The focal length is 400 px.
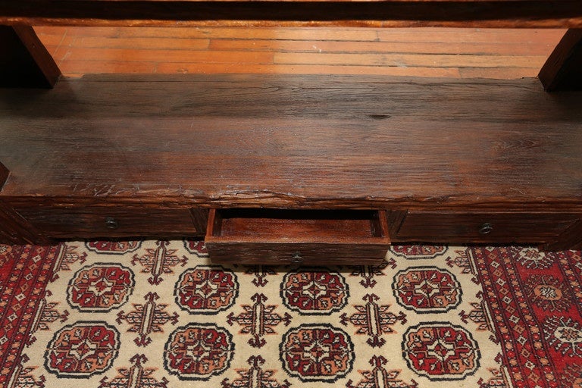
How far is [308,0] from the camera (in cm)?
81

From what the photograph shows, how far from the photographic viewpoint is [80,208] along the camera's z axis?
3.91ft

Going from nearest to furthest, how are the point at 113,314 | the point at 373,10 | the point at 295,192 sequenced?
the point at 373,10 < the point at 295,192 < the point at 113,314

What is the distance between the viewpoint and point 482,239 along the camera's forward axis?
1.32 m

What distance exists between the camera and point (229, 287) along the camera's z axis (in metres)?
1.40

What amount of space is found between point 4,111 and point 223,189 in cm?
83

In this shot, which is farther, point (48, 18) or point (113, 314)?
point (113, 314)

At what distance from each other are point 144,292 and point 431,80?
1.26 metres

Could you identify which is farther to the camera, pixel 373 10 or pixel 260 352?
pixel 260 352

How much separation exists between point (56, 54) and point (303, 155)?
1410mm

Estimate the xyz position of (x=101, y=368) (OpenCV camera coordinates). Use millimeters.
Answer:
(-597, 552, 1254)

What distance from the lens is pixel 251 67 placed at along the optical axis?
1771 millimetres

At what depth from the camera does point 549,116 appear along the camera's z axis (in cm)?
130

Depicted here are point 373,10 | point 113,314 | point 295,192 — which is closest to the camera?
point 373,10

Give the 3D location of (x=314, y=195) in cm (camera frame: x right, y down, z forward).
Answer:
(7, 1, 112)

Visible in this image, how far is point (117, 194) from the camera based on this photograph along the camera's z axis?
113 centimetres

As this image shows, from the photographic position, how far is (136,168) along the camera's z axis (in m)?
1.18

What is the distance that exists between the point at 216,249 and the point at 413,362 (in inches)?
28.4

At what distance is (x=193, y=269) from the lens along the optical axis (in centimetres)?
144

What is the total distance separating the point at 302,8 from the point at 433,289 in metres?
1.03

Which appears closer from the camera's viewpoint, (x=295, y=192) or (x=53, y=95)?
(x=295, y=192)

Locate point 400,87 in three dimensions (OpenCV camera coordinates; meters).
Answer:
(0.39, -0.38, 1.40)

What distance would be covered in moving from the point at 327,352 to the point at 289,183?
1.88 ft
